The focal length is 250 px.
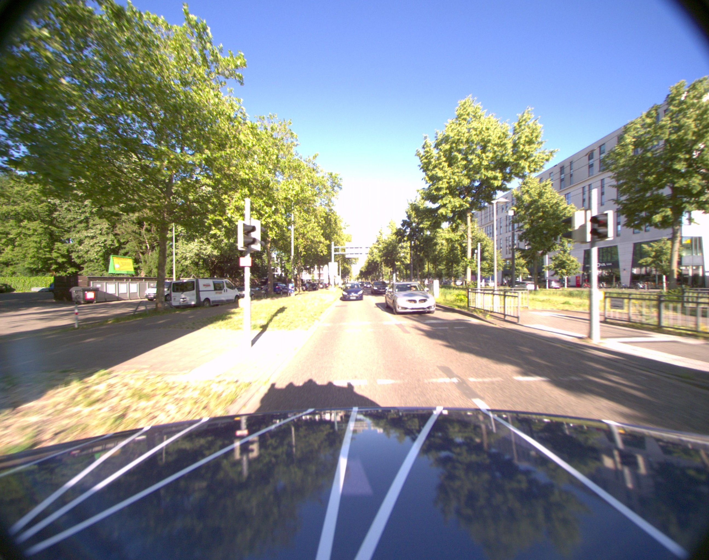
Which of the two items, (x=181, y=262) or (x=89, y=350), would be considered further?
(x=181, y=262)

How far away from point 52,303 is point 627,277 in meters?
69.4

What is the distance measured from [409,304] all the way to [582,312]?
7.29 meters

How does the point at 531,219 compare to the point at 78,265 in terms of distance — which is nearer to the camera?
the point at 531,219

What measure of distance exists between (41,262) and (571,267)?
70.6 m

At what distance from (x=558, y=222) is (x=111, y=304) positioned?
3778cm

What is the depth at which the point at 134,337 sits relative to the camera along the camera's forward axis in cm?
757

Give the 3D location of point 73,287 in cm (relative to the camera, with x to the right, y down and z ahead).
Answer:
(-2415, 39, 2129)

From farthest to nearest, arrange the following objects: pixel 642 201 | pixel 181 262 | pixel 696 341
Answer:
pixel 181 262
pixel 642 201
pixel 696 341

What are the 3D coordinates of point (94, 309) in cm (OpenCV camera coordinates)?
(-1890, 189, 1800)

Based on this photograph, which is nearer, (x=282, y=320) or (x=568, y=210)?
(x=282, y=320)

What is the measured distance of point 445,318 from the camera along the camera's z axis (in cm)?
1023

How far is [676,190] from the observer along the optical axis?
43.6 feet

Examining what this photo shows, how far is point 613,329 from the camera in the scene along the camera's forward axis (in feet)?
24.2

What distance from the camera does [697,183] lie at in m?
11.8

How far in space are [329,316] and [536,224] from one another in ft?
75.5

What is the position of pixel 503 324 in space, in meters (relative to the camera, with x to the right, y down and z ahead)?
(5.03, 1.41, 8.46)

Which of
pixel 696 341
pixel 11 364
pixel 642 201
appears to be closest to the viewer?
pixel 11 364

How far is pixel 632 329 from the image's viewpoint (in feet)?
23.2

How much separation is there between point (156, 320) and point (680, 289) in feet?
78.2

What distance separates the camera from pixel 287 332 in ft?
26.9

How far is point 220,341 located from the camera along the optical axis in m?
7.07

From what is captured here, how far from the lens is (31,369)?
4.79 metres
